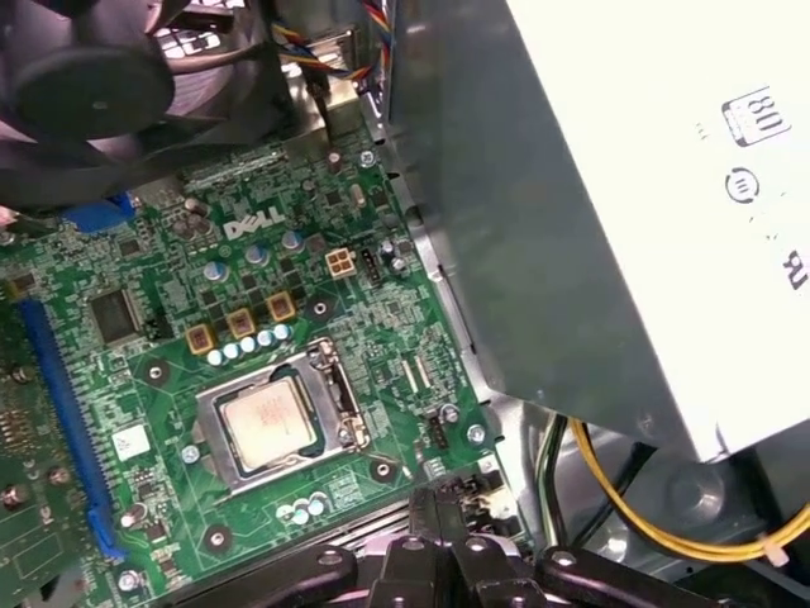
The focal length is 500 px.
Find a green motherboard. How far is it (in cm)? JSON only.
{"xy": [248, 338], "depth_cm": 21.0}
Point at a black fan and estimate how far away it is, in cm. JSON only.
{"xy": [103, 114], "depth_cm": 12.9}
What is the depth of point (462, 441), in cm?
22.0
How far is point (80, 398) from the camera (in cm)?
21.1
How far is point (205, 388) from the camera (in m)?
0.21
